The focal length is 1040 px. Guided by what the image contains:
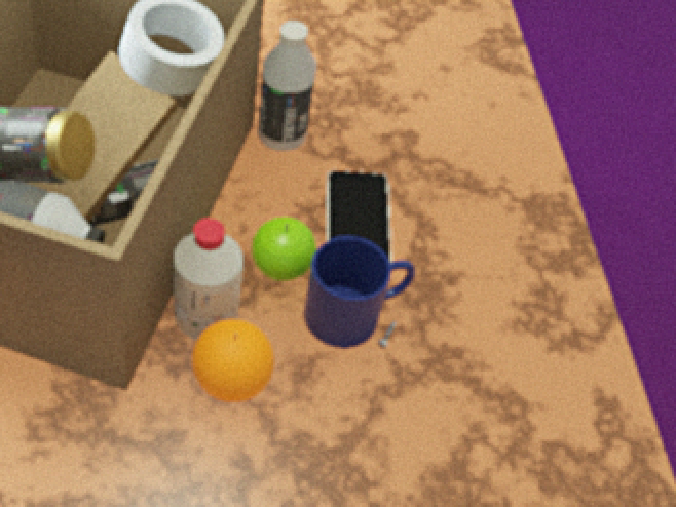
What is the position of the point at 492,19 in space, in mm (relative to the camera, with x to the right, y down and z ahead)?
(208, -320, 1446)

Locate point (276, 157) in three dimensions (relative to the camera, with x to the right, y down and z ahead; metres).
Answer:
(-0.074, -0.116, 1.245)

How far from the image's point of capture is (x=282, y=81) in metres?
1.162

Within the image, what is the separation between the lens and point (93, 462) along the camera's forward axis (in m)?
0.979

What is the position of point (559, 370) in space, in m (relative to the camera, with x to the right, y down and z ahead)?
(0.221, 0.118, 1.114)

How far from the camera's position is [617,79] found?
232.2 centimetres

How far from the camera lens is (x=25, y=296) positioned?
0.947 metres

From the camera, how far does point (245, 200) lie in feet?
3.933

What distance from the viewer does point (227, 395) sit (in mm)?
997

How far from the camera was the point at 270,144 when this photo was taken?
124.8cm

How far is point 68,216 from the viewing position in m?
1.016

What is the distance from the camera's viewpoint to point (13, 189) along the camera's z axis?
101.3cm
